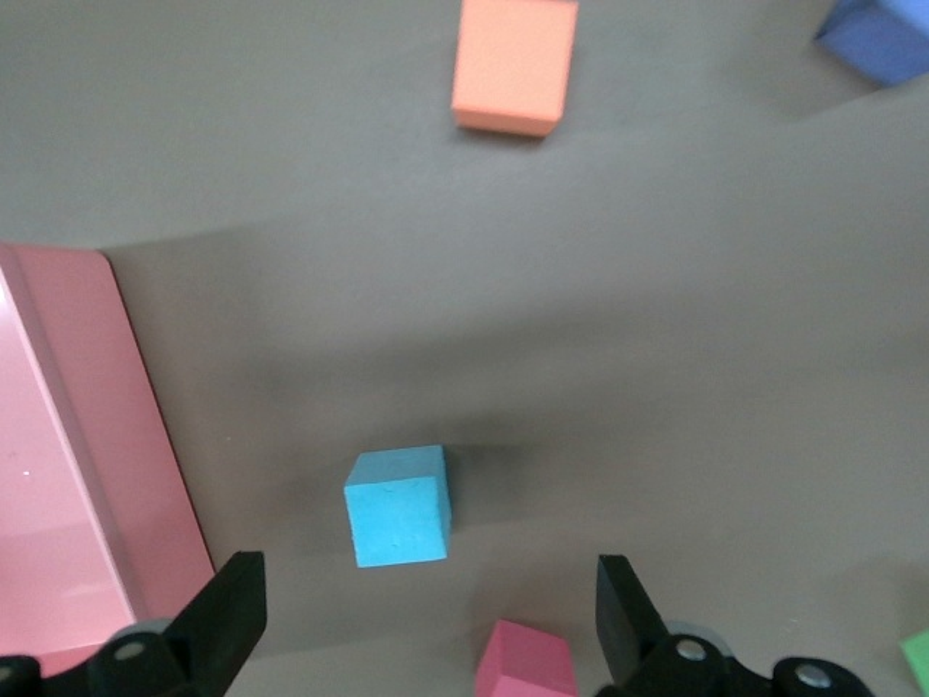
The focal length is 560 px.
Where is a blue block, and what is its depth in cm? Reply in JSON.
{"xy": [395, 487], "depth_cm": 36.1}
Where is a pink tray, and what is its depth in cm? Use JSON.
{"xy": [102, 540], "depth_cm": 32.2}
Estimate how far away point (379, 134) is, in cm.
37.2
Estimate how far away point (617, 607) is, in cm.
12.7
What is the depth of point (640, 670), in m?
0.100
